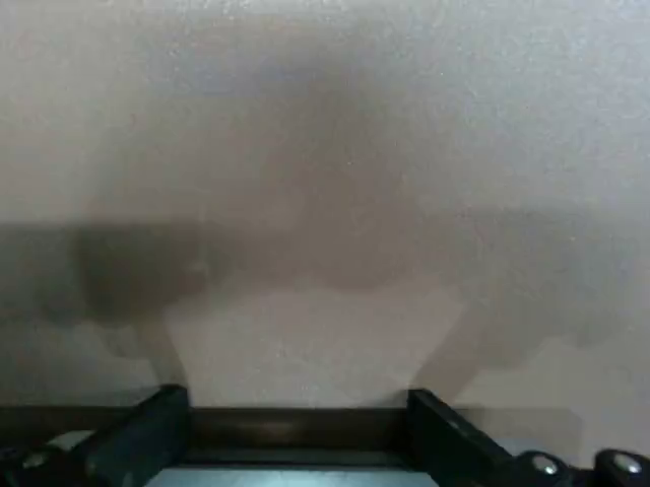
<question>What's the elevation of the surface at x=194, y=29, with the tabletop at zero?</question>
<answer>0.0 cm</answer>
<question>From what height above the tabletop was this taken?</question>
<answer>11.1 cm</answer>
